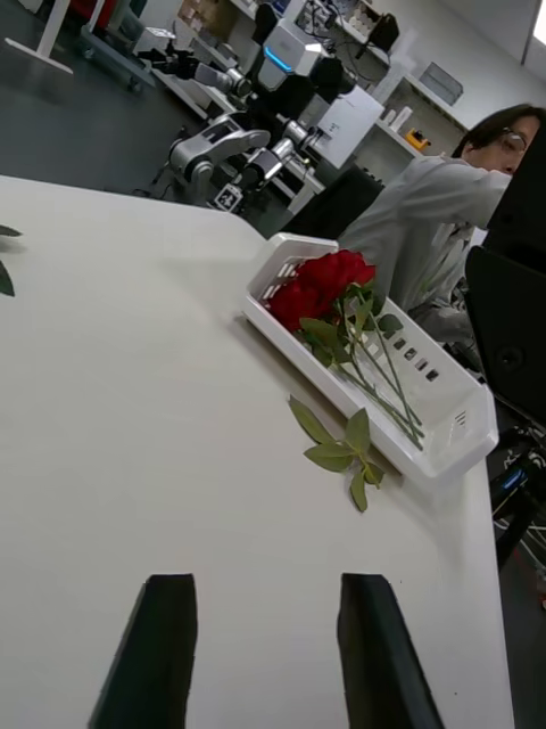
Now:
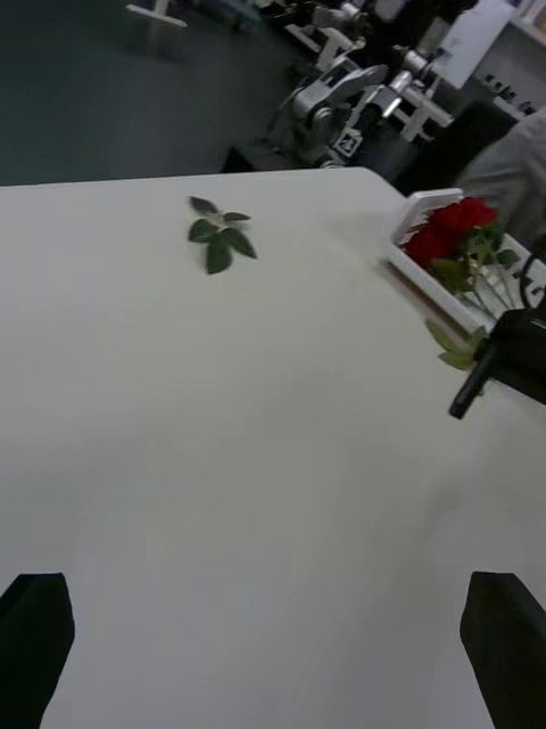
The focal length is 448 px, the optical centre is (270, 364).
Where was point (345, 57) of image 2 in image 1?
[227, 117]
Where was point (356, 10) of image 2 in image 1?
[240, 77]
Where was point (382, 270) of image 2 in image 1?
[237, 330]
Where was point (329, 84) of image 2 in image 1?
[210, 140]
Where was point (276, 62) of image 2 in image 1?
[169, 125]
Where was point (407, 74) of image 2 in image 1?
[289, 142]
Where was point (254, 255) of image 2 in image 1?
[11, 291]
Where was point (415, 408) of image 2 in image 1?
[262, 551]
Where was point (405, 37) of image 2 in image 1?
[287, 108]
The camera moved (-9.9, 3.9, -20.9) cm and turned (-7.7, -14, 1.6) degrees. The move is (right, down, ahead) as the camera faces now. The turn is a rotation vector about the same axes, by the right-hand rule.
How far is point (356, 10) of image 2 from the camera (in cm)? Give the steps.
In image 1: (240, 77)
Lens distortion: too large to triangulate
Depth by eye: about 202.8 cm
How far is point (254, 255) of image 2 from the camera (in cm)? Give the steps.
In image 1: (11, 291)
Lens distortion: small
Without the rotation = (11, 291) rotated by (7.7, 14, -1.6) degrees = (134, 243)
Shift in x = 134 - 254 = -120 px
Pixels from centre = 134 - 270 = -136 px
Depth = (focal length * move right - pixels from centre * move ahead) / shift = (448 * (-9.9) - (-136) * (-20.9)) / (-120) = (-4435.2 - 2842.4) / (-120) = -7277.6 / (-120) = 60.6 cm
